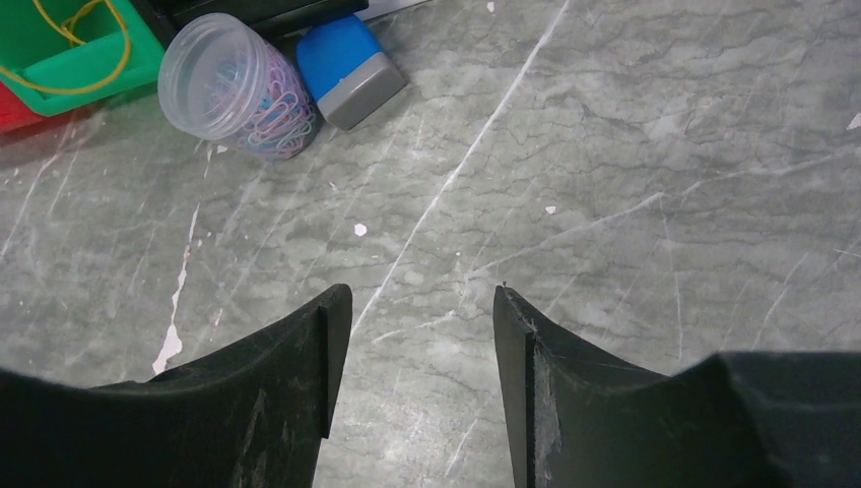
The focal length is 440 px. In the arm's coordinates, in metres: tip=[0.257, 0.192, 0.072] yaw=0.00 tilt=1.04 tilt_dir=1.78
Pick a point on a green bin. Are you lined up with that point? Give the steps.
Green bin: pixel (55, 65)
Going straight down, the gripper lands at: (472, 298)
Gap right in the image ≈ -0.243 m
Gap up in the image ≈ 0.138 m
Image right, in the arm's axes = (cos(yaw), sin(yaw)) = (cos(0.00), sin(0.00)) = (1.000, 0.000)
Image up, in the arm's axes = (-sin(yaw), cos(yaw)) = (0.000, 1.000)
Move = gap right × image right + gap up × image up = -0.243 × (1.000, 0.000) + 0.138 × (0.000, 1.000) = (-0.243, 0.138) m
Target = tip + move = (0.257, 0.192) + (-0.243, 0.138) = (0.014, 0.330) m
Distance to move = √((-0.243)² + 0.138²) = 0.279 m
Lined up (within 0.02 m)? 0.279 ≥ 0.02, so no
